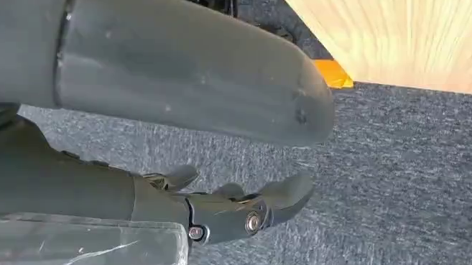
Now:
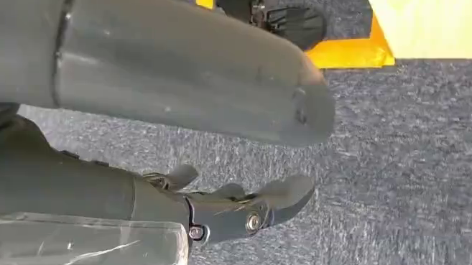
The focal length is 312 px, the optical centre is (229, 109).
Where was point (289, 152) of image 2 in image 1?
[254, 159]
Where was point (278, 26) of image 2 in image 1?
hidden
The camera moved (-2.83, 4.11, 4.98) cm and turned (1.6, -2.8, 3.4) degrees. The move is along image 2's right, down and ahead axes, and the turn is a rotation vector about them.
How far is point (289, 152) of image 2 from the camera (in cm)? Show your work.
In image 1: (254, 159)
Lens distortion: small
Corrected for the turn = (254, 159) rotated by (-1.6, 2.8, -3.4) degrees = (273, 166)
Shift in x = 273 - 289 = -16 px
Pixels from centre = 273 - 229 = 44 px
Depth = (focal length * move right - pixels from centre * move ahead) / shift = (312 * (-2.83) - 44 * 4.98) / (-16) = (-882.96 - 219.12) / (-16) = -1102.08 / (-16) = 68.9 cm
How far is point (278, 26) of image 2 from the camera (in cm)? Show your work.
In image 1: hidden, so can't triangulate
Depth ≈ 70.8 cm
